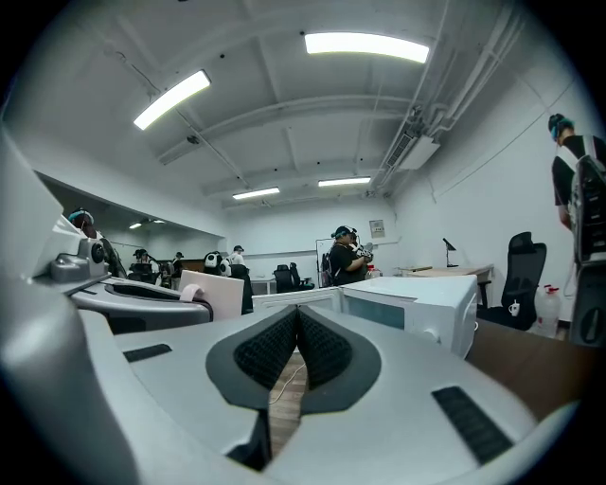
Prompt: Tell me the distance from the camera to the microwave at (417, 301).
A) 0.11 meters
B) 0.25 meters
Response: B) 0.25 meters

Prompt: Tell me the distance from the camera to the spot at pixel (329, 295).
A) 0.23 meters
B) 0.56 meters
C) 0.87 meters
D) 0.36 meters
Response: B) 0.56 meters

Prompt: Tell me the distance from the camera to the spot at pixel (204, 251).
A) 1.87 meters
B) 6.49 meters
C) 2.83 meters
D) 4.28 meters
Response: D) 4.28 meters

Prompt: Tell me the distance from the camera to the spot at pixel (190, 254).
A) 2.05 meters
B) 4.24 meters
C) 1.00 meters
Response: B) 4.24 meters

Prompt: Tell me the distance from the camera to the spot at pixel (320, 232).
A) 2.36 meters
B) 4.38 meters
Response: B) 4.38 meters

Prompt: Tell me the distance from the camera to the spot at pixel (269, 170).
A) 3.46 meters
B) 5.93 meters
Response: A) 3.46 meters

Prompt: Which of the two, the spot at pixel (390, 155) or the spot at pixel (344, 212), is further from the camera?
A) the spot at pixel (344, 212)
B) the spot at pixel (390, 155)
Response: A) the spot at pixel (344, 212)

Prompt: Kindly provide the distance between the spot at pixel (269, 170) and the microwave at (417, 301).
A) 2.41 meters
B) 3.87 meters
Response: B) 3.87 meters

